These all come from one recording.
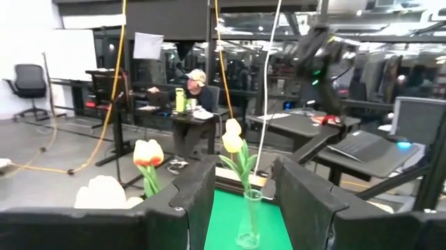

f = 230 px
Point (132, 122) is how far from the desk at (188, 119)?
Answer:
Around 218 centimetres
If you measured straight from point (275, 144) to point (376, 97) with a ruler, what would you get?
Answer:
Around 158 centimetres
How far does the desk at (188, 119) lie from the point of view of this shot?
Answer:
Around 215 centimetres
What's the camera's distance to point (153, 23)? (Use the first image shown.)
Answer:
Around 338 centimetres
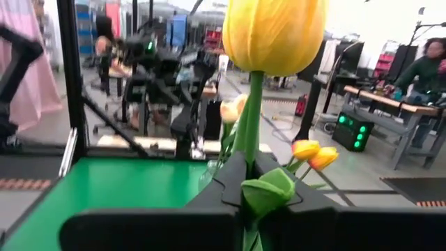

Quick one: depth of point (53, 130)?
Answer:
Around 282 centimetres
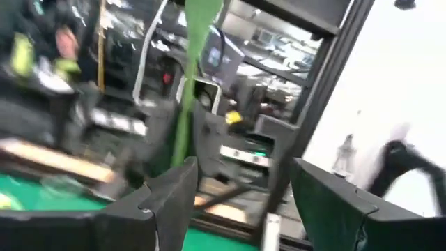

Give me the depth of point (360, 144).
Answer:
Around 301 centimetres
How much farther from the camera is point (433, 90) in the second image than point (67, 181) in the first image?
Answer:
52 centimetres
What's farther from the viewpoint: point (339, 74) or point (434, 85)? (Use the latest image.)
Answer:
Point (434, 85)
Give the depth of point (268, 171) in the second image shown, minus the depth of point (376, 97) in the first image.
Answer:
-312 centimetres
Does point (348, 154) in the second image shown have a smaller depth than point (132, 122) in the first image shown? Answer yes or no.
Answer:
Yes
